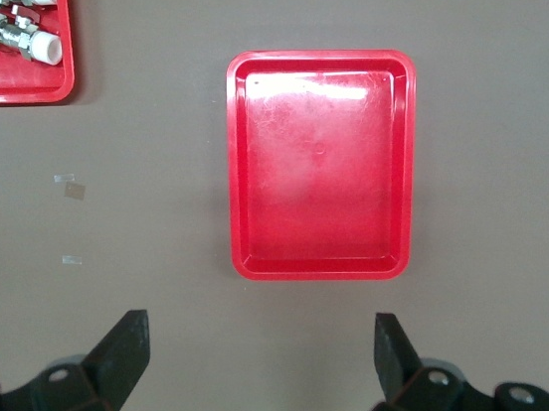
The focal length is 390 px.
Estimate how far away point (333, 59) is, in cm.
52.8
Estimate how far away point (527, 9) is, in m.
0.54
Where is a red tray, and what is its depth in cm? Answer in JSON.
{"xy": [320, 125], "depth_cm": 57.0}
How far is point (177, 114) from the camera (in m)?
0.57
